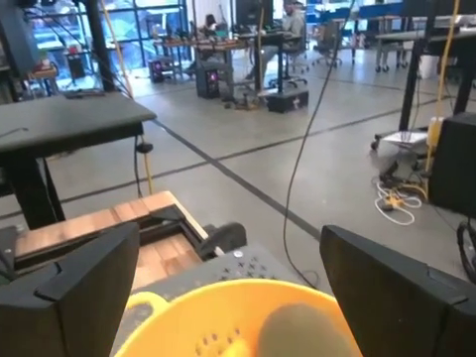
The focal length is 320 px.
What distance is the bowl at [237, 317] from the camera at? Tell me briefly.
Approximately 20.8 centimeters.
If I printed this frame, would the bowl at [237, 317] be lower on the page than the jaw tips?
Yes.
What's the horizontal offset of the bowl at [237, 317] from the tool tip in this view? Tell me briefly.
About 1.0 centimeters right, I think.
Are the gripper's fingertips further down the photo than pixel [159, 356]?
No.
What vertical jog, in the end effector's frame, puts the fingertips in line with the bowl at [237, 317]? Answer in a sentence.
The bowl at [237, 317] is 10.1 centimeters down.
